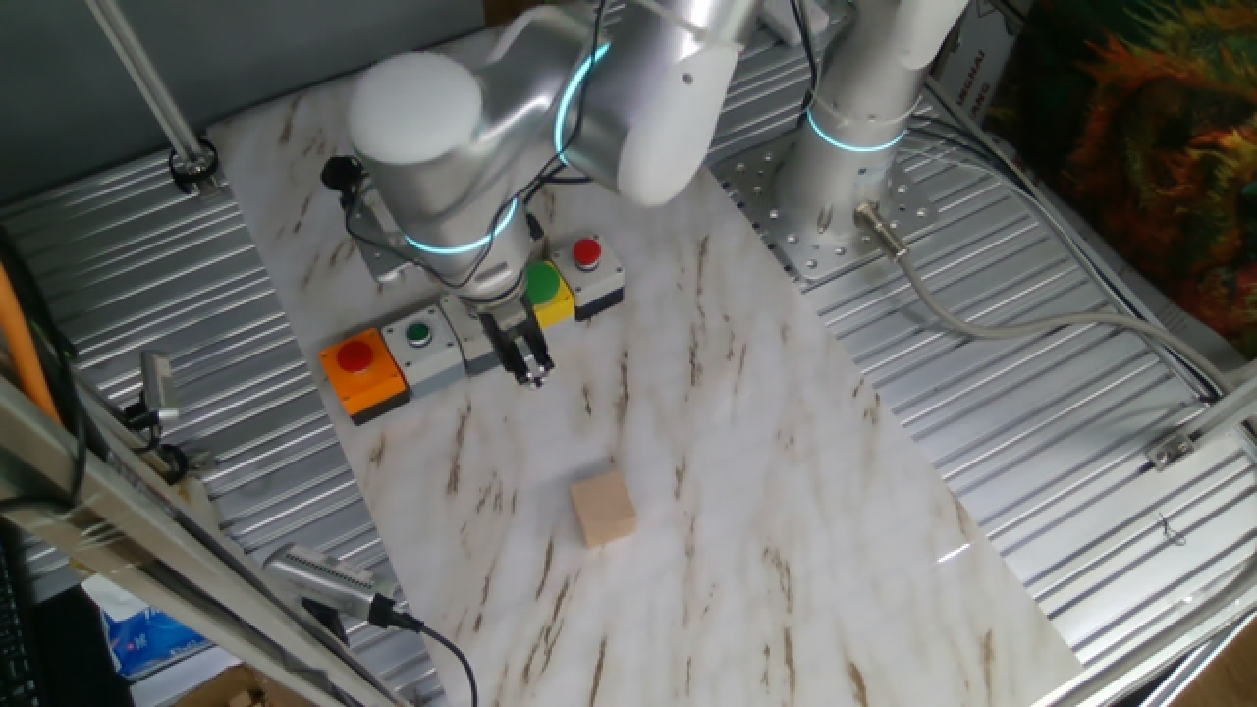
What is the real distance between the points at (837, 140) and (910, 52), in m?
0.155
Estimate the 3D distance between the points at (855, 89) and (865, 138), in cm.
7.5
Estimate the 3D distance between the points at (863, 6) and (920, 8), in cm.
6.6
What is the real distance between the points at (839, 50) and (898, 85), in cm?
7.6
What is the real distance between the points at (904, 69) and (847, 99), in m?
0.073
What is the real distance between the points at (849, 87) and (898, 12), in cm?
12.6
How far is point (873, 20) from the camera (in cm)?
93.8
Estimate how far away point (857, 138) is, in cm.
107.6
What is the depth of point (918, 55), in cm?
96.9
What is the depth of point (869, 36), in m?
0.959
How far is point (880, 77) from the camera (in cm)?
99.2
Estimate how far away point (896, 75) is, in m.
0.988
